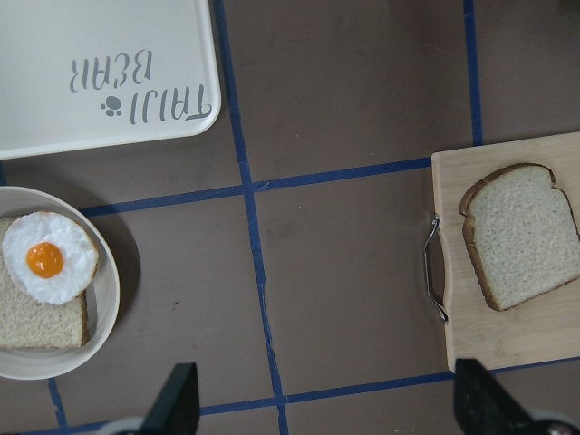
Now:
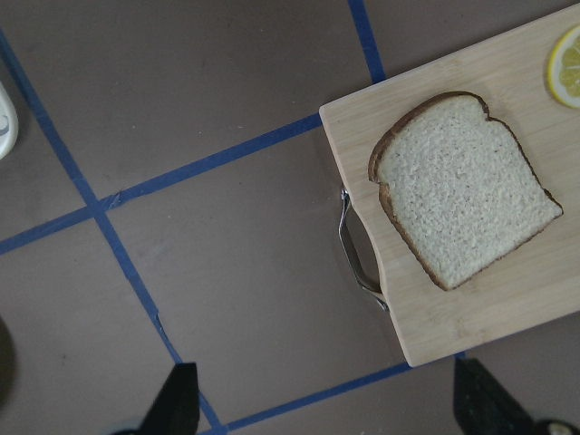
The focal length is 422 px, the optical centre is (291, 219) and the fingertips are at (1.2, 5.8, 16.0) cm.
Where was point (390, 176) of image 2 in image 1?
[477, 212]
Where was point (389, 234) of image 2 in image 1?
[462, 257]
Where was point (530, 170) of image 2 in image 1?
[575, 231]
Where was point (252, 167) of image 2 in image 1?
[372, 185]
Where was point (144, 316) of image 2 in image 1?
[253, 283]
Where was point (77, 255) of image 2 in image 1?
[220, 220]
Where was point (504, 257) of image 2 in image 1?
[546, 293]
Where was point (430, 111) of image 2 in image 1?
[515, 171]
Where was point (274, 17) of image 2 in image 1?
[417, 85]
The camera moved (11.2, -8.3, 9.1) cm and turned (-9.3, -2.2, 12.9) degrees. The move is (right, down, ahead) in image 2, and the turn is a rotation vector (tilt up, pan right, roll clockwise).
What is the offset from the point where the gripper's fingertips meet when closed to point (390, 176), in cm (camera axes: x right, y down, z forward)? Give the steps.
Same point in image 1: (477, 212)
Lens distortion: small
With the camera's turn undone = (477, 212) rotated by (9.3, 2.2, -12.9) degrees = (487, 97)
Parallax in x = 487 − 390 = 97 px
Pixels from centre = 487 − 291 = 196 px
Depth = (focal length × move right − pixels from centre × move ahead) ÷ parallax = (422 × 11.2 − 196 × 9.1) ÷ 97 = (4726.4 − 1783.6) ÷ 97 = 2942.8 ÷ 97 = 30.3 cm
Right of the camera = (x − centre x) × depth ÷ focal length = (390 − 291) × 30.3 ÷ 422 = 7.1 cm
Down from the camera = (y − centre y) × depth ÷ focal length = (176 − 219) × 30.3 ÷ 422 = -3.1 cm
From the fingertips = (right, down, depth) − fingertips = (7.1, -3.1, 30.3) − (1.2, 5.8, 16.0) = (5.9, -8.9, 14.3) cm
If I closed now, would that point be between the fingertips? no
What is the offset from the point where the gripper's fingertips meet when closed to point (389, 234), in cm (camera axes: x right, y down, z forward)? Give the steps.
Same point in image 1: (462, 257)
Lens distortion: small
With the camera's turn undone = (462, 257) rotated by (9.3, 2.2, -12.9) degrees = (479, 147)
Parallax in x = 479 − 389 = 90 px
Pixels from centre = 479 − 291 = 188 px
Depth = (focal length × move right − pixels from centre × move ahead) ÷ parallax = (422 × 11.2 − 188 × 9.1) ÷ 90 = (4726.4 − 1710.8) ÷ 90 = 3015.6 ÷ 90 = 33.5 cm
Right of the camera = (x − centre x) × depth ÷ focal length = (389 − 291) × 33.5 ÷ 422 = 7.8 cm
Down from the camera = (y − centre y) × depth ÷ focal length = (234 − 219) × 33.5 ÷ 422 = 1.2 cm
From the fingertips = (right, down, depth) − fingertips = (7.8, 1.2, 33.5) − (1.2, 5.8, 16.0) = (6.6, -4.6, 17.5) cm
If I closed now, would that point be between the fingertips? no
